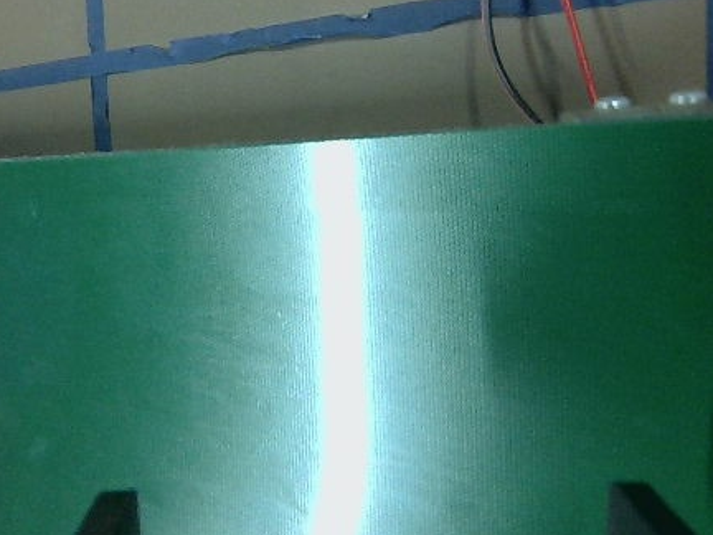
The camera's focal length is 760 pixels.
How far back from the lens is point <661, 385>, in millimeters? 156 millimeters
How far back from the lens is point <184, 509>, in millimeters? 227 millimeters
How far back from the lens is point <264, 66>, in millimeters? 274 millimeters
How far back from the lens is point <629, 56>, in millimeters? 214 millimeters
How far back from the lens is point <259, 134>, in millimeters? 279 millimeters
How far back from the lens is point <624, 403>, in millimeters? 160 millimeters
